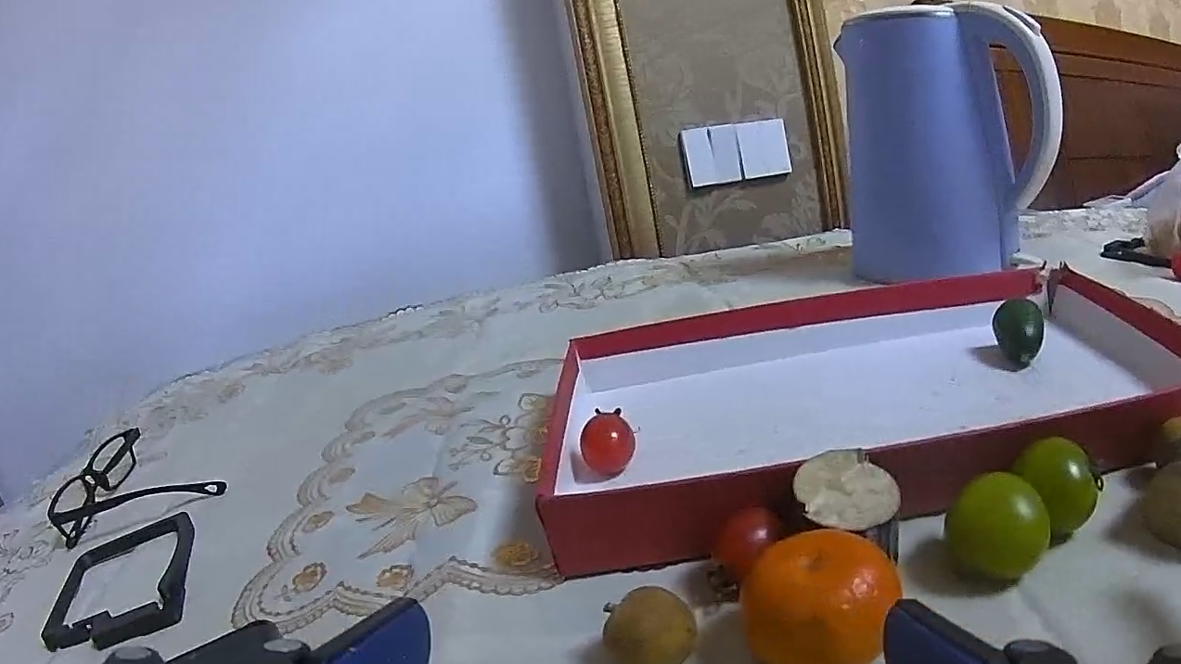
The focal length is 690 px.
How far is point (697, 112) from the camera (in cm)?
95.9
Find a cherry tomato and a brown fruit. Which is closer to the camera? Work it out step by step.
Cherry tomato: pixel (607, 441), depth ~ 30.4 cm
Brown fruit: pixel (648, 632), depth ~ 18.8 cm
Comparison: 18.8 < 30.4
Closer to the camera: brown fruit
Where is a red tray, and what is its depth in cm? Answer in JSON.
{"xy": [678, 519], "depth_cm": 23.7}
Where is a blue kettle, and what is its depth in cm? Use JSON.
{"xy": [939, 147], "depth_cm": 47.2}
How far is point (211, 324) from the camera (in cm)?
91.1
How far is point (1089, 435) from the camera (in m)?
0.228
